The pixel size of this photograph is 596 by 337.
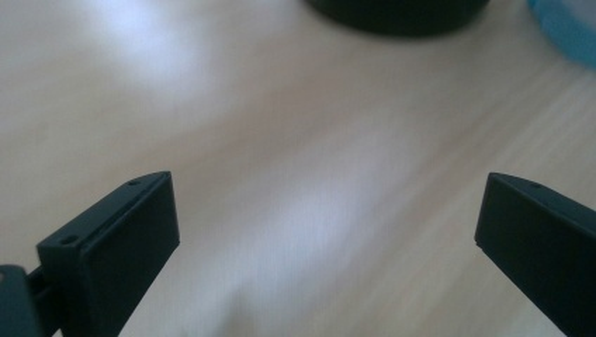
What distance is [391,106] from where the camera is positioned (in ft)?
0.70

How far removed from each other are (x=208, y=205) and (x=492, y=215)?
134mm

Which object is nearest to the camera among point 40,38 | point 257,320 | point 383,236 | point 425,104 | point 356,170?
point 257,320

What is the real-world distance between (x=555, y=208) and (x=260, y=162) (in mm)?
143

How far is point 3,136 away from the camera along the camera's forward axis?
0.19m

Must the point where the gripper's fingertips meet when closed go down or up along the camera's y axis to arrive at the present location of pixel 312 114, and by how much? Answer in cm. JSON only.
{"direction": "up", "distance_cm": 4.4}

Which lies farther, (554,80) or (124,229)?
(554,80)

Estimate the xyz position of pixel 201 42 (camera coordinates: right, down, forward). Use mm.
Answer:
(-78, -102, 246)

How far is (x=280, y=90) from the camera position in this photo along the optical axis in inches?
8.61

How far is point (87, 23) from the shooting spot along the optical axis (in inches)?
10.12

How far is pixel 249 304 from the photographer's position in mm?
143

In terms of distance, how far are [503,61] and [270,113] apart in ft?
0.64

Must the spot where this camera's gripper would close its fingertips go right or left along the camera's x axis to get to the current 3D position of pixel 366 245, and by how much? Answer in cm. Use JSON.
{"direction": "right", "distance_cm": 2.6}

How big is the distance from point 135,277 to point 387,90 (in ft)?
0.66

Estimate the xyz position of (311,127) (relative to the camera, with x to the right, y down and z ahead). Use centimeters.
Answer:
(0.9, -2.7, 20.0)

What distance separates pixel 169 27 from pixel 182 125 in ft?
0.37

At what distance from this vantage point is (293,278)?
0.492 ft

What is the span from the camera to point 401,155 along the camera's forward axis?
19.0cm

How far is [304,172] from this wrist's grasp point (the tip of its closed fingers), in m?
0.07

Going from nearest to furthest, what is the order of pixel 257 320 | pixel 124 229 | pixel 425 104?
pixel 124 229
pixel 257 320
pixel 425 104

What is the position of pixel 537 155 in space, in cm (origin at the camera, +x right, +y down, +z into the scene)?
(15.3, -0.9, 19.3)

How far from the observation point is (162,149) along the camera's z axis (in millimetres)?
188

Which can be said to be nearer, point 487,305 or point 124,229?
point 124,229

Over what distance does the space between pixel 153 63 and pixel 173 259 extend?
6.09 inches

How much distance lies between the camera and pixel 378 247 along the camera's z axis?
15.9cm

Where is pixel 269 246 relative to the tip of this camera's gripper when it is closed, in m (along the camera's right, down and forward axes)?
(-0.025, 0.033, 0.044)

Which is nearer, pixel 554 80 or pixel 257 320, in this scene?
pixel 257 320
